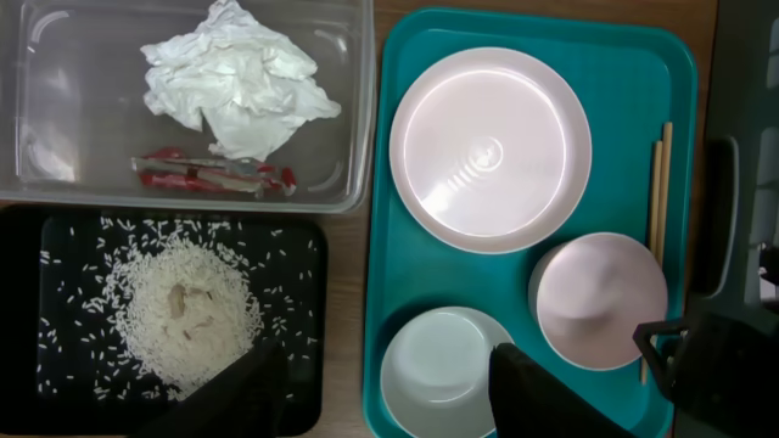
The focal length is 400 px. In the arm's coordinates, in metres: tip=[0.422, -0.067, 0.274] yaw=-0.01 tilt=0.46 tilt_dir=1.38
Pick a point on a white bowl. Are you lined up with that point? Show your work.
White bowl: at (597, 287)
Going straight down, the gripper lands at: (362, 255)
Offset right in the image ≈ 0.221 m
Offset up in the image ≈ -0.029 m
Image right, in the arm's axes = (cos(yaw), sin(yaw)) = (cos(-0.01), sin(-0.01)) = (1.000, -0.010)
Image up, in the arm's axes = (-sin(yaw), cos(yaw)) = (0.010, 1.000)
Move = offset right × image right + offset up × image up = 0.221 × (1.000, -0.010) + (-0.029) × (0.010, 1.000) = (0.221, -0.031) m
New position = tip + move = (0.422, -0.067) + (0.221, -0.031) = (0.643, -0.098) m
Distance to move = √(0.221² + (-0.031)²) = 0.223 m
Lined up (within 0.02 m)? 0.223 ≥ 0.02, so no
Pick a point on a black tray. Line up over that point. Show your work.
Black tray: at (68, 413)
Going straight down, the gripper lands at: (362, 255)
Offset right in the image ≈ -0.263 m
Offset up in the image ≈ -0.142 m
Image right, in the arm's axes = (cos(yaw), sin(yaw)) = (cos(-0.01), sin(-0.01)) = (1.000, -0.010)
Image up, in the arm's axes = (-sin(yaw), cos(yaw)) = (0.010, 1.000)
Move = offset right × image right + offset up × image up = -0.263 × (1.000, -0.010) + (-0.142) × (0.010, 1.000) = (-0.264, -0.139) m
New position = tip + move = (0.422, -0.067) + (-0.264, -0.139) = (0.158, -0.206) m
Distance to move = √((-0.264)² + (-0.139)²) = 0.298 m
Lined up before moving (within 0.02 m)? 0.298 ≥ 0.02, so no
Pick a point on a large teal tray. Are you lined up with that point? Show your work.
Large teal tray: at (626, 65)
Going straight down, the gripper lands at: (362, 255)
Offset right in the image ≈ 0.258 m
Offset up in the image ≈ 0.189 m
Image right, in the arm's axes = (cos(yaw), sin(yaw)) = (cos(-0.01), sin(-0.01)) = (1.000, -0.010)
Image up, in the arm's axes = (-sin(yaw), cos(yaw)) = (0.010, 1.000)
Move = offset right × image right + offset up × image up = 0.258 × (1.000, -0.010) + 0.189 × (0.010, 1.000) = (0.260, 0.186) m
New position = tip + move = (0.422, -0.067) + (0.260, 0.186) = (0.682, 0.119) m
Distance to move = √(0.260² + 0.186²) = 0.320 m
Lined up (within 0.02 m)? 0.320 ≥ 0.02, so no
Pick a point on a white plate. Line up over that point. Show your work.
White plate: at (491, 147)
Going straight down, the gripper lands at: (362, 255)
Offset right in the image ≈ 0.121 m
Offset up in the image ≈ 0.103 m
Image right, in the arm's axes = (cos(yaw), sin(yaw)) = (cos(-0.01), sin(-0.01)) = (1.000, -0.010)
Image up, in the arm's axes = (-sin(yaw), cos(yaw)) = (0.010, 1.000)
Move = offset right × image right + offset up × image up = 0.121 × (1.000, -0.010) + 0.103 × (0.010, 1.000) = (0.122, 0.102) m
New position = tip + move = (0.422, -0.067) + (0.122, 0.102) = (0.544, 0.035) m
Distance to move = √(0.122² + 0.102²) = 0.159 m
Lined up before moving (within 0.02 m)? 0.159 ≥ 0.02, so no
